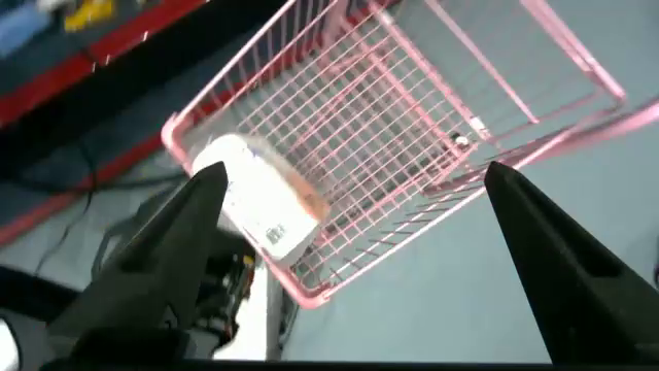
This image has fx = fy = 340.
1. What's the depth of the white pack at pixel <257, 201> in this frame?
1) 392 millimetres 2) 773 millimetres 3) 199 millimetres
1)
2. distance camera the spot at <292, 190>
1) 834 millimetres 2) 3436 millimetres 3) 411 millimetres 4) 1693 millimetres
3)
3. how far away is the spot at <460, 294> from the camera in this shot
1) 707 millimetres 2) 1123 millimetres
2)
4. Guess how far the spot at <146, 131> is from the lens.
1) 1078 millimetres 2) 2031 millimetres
1)
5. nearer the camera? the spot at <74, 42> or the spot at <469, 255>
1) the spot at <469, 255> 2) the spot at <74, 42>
2)
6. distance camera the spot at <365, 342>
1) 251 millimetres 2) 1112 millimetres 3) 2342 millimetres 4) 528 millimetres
2)
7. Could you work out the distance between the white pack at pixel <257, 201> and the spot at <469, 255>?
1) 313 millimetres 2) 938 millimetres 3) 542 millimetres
2)
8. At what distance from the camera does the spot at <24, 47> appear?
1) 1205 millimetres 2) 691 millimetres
2)
